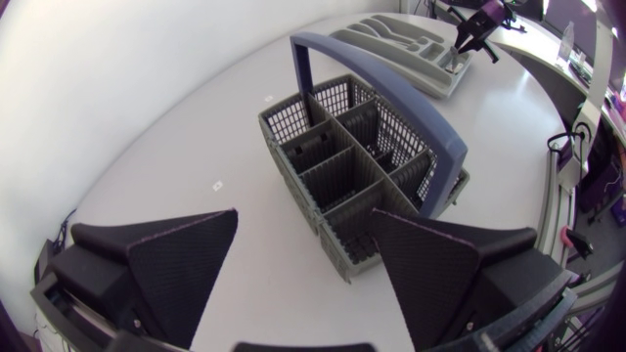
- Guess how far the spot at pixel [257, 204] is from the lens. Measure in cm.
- 33.8 cm
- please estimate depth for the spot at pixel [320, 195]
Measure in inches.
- 10.8 in
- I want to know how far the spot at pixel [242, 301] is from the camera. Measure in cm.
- 25.0 cm
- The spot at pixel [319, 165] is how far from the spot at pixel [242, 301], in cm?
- 21.3 cm
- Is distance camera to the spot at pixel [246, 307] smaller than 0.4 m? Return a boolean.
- true
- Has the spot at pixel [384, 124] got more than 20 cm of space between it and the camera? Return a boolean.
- true
